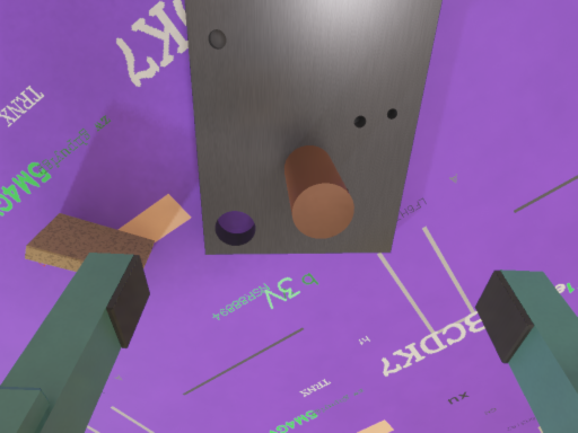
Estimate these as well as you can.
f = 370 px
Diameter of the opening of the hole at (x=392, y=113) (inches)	0.3
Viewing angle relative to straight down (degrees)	29
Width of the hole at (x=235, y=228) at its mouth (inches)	1.2
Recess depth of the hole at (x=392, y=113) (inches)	0.5
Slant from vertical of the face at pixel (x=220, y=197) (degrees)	90
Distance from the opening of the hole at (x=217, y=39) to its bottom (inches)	0.4
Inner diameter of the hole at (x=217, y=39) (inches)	0.4
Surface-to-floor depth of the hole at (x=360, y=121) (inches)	0.5
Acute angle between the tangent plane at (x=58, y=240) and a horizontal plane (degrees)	90
